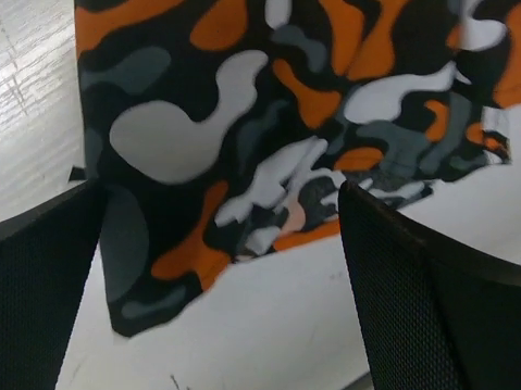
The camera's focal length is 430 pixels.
**Would the tool's pointing direction hit within 1.8 centimetres of the cloth near column 290, row 36? (yes/no)**
No.

